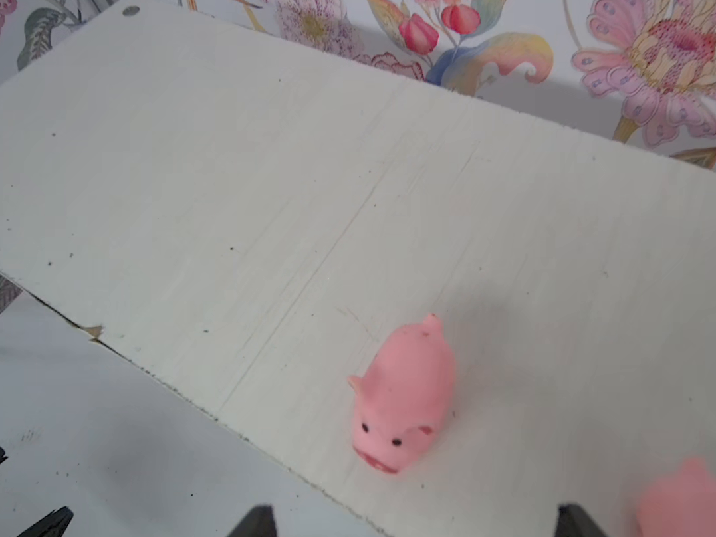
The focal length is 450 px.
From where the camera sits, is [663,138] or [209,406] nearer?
[209,406]

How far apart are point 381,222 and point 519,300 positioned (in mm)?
73

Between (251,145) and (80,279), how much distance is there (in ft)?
0.334

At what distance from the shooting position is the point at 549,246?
0.189m

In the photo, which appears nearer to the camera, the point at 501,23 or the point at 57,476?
the point at 501,23

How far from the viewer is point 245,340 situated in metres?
0.192

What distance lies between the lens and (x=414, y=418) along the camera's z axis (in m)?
0.137

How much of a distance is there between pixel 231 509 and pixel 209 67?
412 millimetres

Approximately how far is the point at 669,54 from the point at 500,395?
1.055 feet

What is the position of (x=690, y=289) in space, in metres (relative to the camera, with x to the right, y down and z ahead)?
(0.136, 0.008, 0.166)

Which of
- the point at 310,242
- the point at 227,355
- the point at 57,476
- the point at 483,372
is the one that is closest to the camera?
the point at 483,372

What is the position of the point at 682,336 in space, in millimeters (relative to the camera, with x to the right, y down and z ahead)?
(126, 25, 158)

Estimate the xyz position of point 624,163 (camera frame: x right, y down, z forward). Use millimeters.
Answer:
(131, -48, 204)

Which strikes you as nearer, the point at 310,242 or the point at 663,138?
the point at 310,242

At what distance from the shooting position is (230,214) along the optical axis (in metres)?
0.230

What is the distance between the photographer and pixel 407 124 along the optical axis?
9.57 inches

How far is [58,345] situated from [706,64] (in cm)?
77.6

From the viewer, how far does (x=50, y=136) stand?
0.286m

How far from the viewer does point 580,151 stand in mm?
213

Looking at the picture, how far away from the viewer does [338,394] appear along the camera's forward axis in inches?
6.80

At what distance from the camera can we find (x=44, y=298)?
0.731 ft

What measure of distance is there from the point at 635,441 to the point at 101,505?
1.862ft

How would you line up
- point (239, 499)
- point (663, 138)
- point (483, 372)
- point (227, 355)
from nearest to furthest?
1. point (483, 372)
2. point (227, 355)
3. point (663, 138)
4. point (239, 499)
